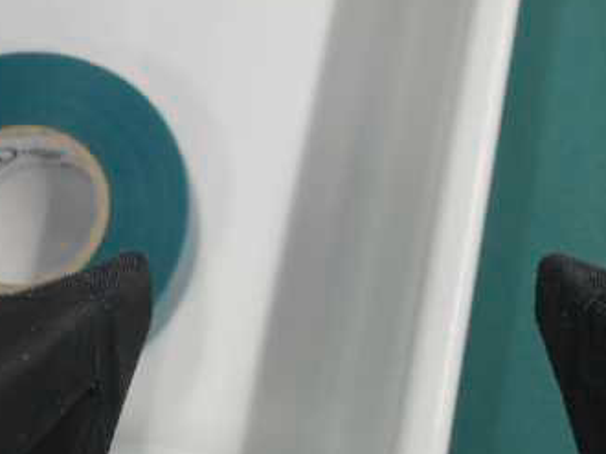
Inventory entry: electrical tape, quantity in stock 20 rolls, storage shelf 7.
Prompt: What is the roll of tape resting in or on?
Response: A white tray-like container

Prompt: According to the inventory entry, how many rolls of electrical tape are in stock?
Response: There are 20 rolls of electrical tape in stock.

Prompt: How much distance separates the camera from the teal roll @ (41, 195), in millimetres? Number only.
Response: 263

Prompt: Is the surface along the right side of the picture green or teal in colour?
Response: Yes, it is.

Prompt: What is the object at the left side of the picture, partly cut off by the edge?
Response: A roll of teal tape

